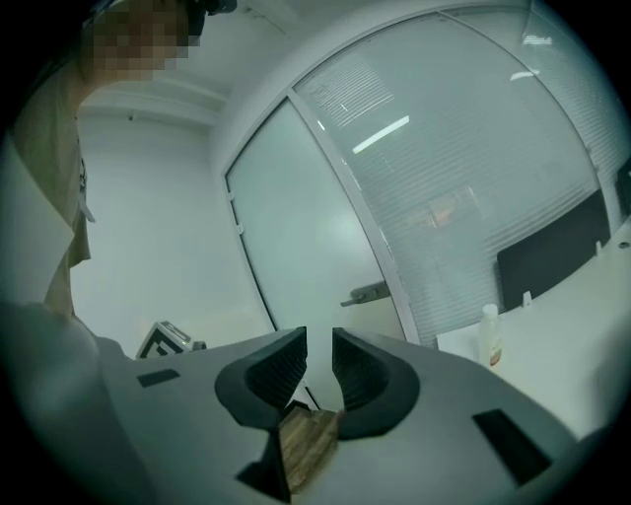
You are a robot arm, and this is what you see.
### depth of the point at (440, 158)
I need it in inches.
15.1 inches.

### What is the distance between the camera and the point at (350, 120)? I need it in inches.
Estimated at 20.6 inches.

### How far are the point at (350, 120) and the point at (185, 187) from each other? I need it in inches.
That's roughly 48.4 inches.

### i need the depth for the point at (439, 146)
I need it in inches.
Roughly 14.8 inches.

